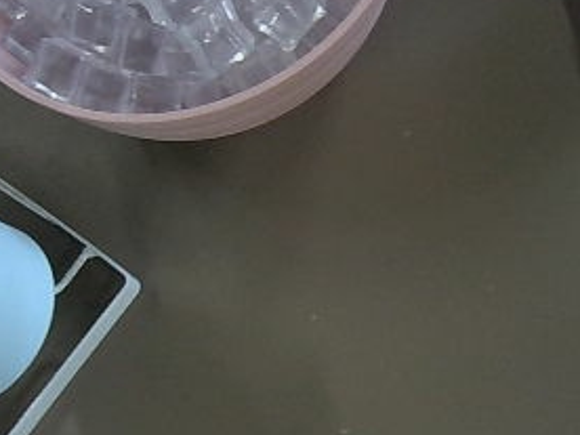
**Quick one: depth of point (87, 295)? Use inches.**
Around 17.8 inches

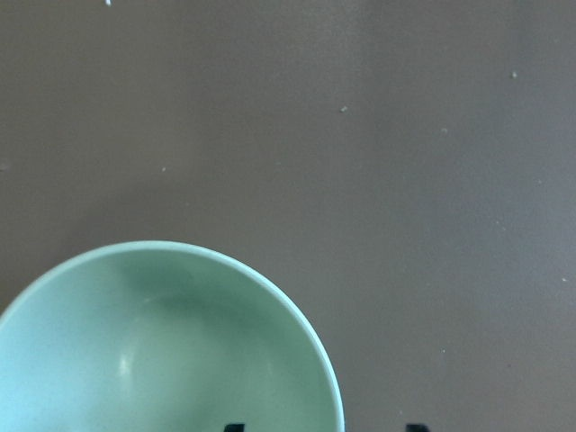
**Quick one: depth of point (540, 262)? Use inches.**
Around 8.0 inches

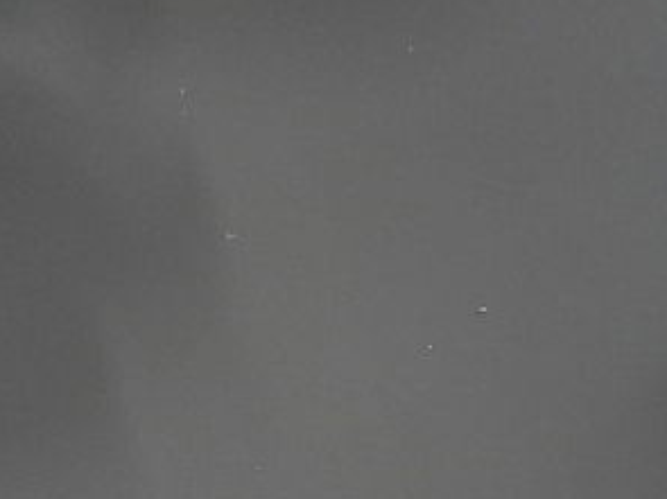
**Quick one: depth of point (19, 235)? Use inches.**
Around 14.9 inches

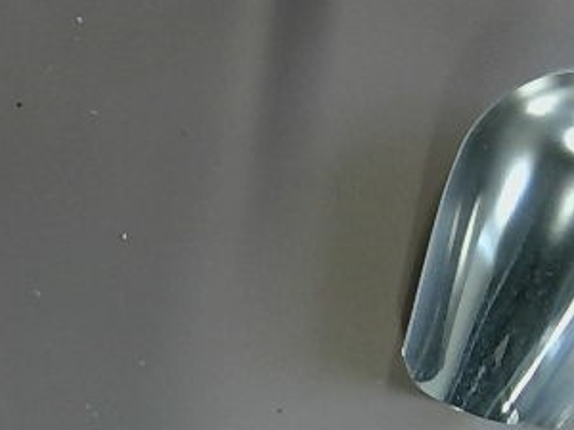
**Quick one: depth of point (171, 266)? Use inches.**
Around 14.6 inches

